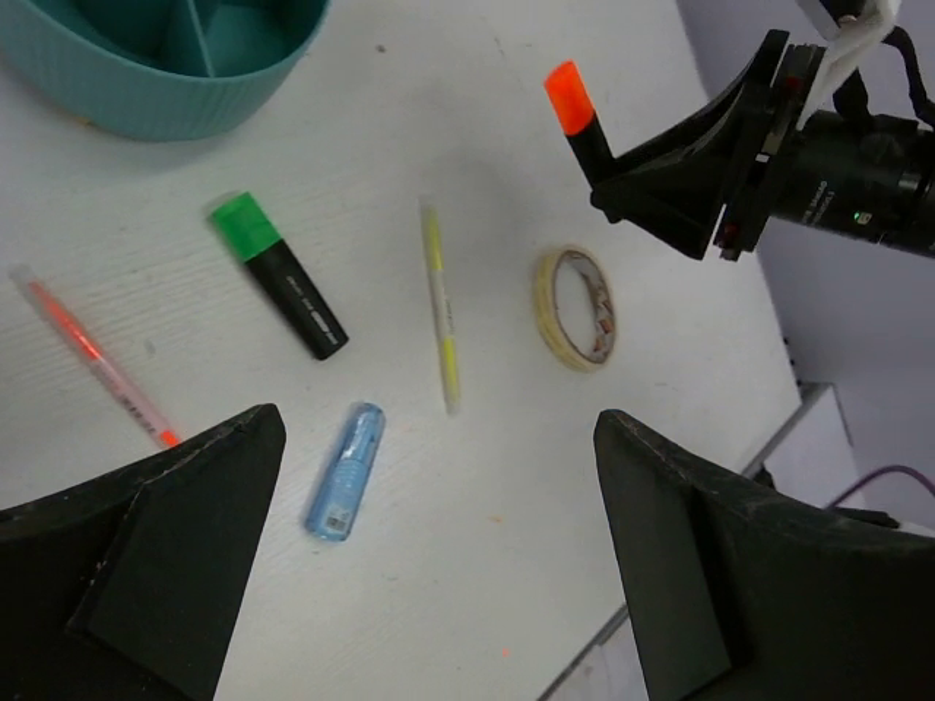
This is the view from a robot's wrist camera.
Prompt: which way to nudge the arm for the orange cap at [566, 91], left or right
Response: That's right.

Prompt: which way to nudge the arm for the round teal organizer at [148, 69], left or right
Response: That's left.

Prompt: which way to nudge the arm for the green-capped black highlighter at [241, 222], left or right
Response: That's left.

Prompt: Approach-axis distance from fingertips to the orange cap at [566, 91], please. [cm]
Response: Approx. 23.1 cm.

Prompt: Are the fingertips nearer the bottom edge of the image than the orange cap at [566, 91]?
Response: Yes.

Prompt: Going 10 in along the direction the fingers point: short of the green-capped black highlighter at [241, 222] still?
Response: no

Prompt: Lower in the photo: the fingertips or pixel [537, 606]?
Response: In the photo, pixel [537, 606] appears lower than the fingertips.

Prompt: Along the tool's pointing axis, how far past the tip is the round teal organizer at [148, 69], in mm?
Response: 148 mm from the fingertips.

